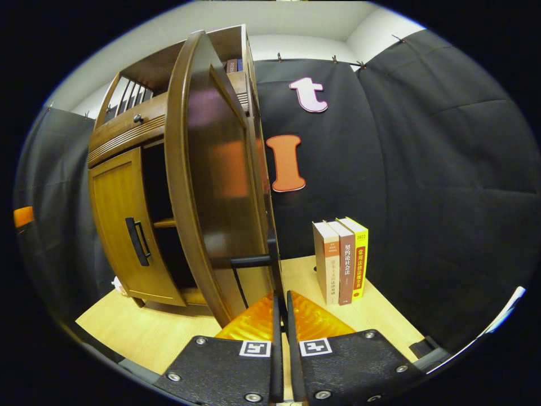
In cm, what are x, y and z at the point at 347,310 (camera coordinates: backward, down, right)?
(-44.5, 39.0, 24.5)

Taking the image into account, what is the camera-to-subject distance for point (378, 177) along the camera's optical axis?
0.931 m

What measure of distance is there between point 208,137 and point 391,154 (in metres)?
1.046

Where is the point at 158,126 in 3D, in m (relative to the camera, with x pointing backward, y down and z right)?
(-0.356, -0.220, -0.285)

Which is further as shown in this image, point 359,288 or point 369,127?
point 369,127

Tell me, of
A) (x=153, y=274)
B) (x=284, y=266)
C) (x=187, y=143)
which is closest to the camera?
(x=187, y=143)

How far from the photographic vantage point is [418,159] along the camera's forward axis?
64.1 cm

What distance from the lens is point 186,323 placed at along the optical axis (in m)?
0.441

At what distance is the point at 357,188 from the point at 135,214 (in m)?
1.038

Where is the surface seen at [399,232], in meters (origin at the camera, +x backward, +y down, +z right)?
(-0.831, 0.188, 0.734)

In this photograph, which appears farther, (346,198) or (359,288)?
(346,198)

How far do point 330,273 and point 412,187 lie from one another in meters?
0.685

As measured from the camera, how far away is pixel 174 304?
1.464 feet

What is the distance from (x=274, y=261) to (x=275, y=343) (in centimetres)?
6.3

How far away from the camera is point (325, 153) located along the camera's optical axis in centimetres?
94.3

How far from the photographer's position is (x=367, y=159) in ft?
3.043

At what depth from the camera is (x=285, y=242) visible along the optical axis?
99.9 centimetres

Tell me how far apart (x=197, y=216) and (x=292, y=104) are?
3.448 feet

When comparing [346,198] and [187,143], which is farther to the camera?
[346,198]

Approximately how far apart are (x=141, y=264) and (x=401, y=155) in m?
1.228

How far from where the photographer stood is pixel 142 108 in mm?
346

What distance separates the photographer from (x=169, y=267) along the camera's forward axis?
45.2cm

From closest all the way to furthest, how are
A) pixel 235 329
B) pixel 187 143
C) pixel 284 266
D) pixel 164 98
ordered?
pixel 235 329
pixel 187 143
pixel 164 98
pixel 284 266
